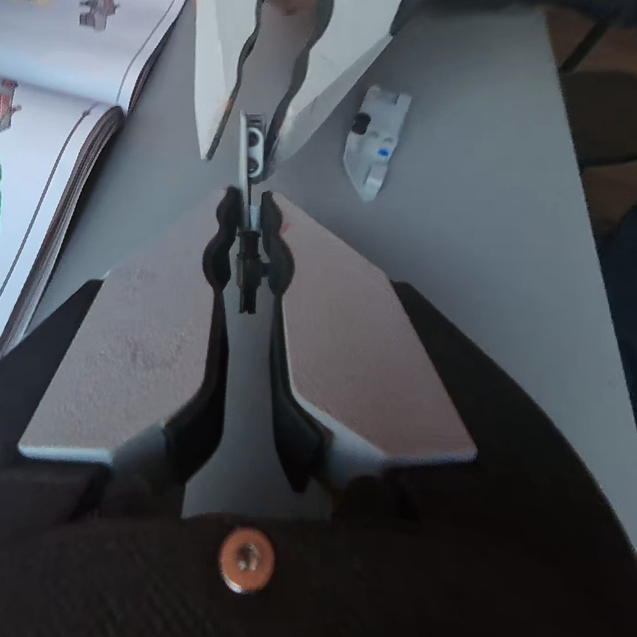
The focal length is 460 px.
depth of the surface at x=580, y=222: 9.7 in
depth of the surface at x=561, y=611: 2.3 in
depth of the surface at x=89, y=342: 3.1 in
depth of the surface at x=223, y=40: 5.1 in
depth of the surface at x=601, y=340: 8.7 in
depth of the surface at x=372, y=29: 5.5 in
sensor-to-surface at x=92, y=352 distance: 3.0 in
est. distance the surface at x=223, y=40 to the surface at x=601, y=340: 7.7 in
